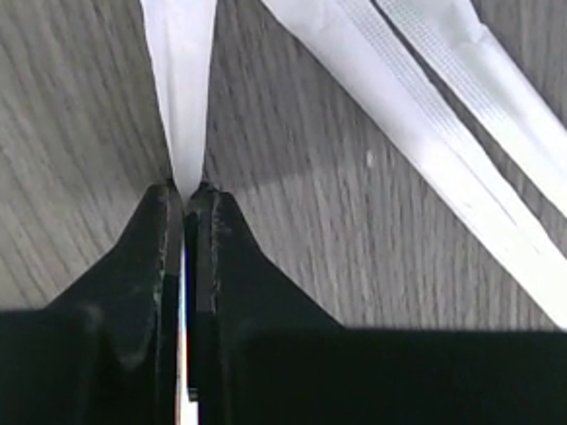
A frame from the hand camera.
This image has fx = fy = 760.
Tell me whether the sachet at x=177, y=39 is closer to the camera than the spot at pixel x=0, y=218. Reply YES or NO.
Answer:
YES.
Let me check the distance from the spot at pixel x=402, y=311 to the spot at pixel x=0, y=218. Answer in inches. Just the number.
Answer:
3.9
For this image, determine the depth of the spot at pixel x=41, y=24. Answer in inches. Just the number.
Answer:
4.9
